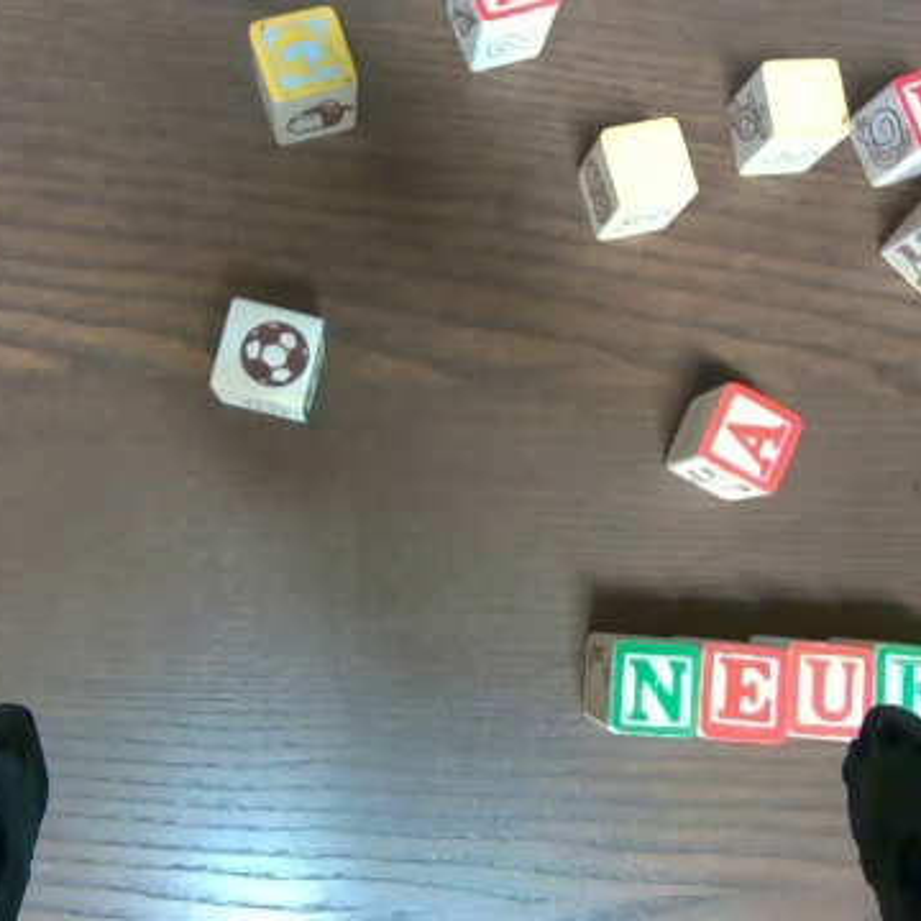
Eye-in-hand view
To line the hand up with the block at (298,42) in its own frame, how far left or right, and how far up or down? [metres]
0.047 m to the left, 0.077 m up
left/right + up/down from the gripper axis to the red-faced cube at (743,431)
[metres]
0.102 m to the right, 0.041 m down
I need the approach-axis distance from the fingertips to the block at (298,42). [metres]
0.241 m
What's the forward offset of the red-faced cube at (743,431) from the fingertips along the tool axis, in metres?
0.184 m
